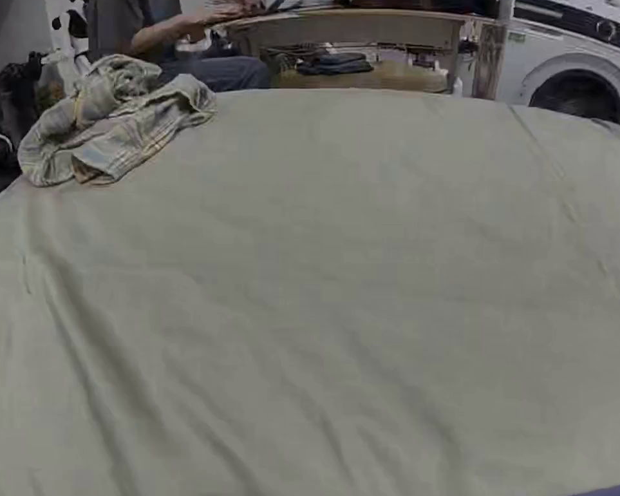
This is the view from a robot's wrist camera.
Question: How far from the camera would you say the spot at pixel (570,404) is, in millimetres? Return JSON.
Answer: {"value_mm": 152}

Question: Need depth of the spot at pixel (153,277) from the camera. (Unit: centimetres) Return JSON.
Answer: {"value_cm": 28.5}

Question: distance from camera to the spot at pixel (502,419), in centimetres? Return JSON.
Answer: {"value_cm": 15.5}

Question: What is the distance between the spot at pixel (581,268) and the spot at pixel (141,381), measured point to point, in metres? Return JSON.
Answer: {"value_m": 0.332}

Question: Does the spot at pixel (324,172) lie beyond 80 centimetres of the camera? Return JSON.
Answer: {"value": false}

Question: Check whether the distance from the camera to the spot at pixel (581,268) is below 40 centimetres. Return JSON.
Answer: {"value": true}

